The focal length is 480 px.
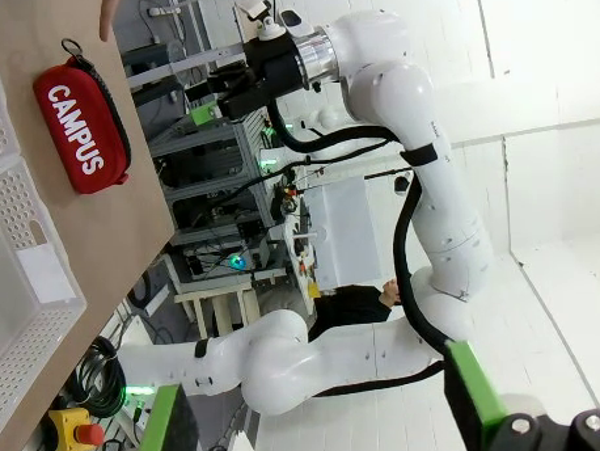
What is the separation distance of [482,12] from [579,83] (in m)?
1.06

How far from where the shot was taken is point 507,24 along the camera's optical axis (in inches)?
134.49

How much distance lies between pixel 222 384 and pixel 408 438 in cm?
207.0

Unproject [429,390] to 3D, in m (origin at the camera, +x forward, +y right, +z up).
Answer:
(2.871, 0.832, -1.057)

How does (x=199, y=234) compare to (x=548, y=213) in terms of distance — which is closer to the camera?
(x=199, y=234)

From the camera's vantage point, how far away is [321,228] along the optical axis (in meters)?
2.85

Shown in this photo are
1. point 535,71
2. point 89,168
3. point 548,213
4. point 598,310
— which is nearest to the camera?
point 89,168

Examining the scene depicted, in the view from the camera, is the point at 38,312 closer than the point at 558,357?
Yes

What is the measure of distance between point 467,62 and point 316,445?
10.195 feet

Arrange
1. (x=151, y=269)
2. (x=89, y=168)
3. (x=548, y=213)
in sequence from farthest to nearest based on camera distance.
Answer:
(x=548, y=213), (x=151, y=269), (x=89, y=168)

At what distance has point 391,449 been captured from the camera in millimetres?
2518

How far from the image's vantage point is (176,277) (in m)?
2.94

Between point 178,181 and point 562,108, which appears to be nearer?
point 178,181

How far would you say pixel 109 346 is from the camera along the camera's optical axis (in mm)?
857

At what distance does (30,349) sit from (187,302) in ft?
8.47

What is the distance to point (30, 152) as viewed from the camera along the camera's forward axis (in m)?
0.61

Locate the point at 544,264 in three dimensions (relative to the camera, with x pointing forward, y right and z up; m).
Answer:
(3.819, 2.155, -0.332)

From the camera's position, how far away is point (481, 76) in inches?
143.07

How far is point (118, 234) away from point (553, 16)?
391.3cm

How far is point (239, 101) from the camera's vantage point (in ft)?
2.08

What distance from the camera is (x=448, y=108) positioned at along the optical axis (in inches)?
148.81

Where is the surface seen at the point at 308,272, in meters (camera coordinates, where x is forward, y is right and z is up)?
(2.692, 0.048, -0.263)

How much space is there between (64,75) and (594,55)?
418.1cm
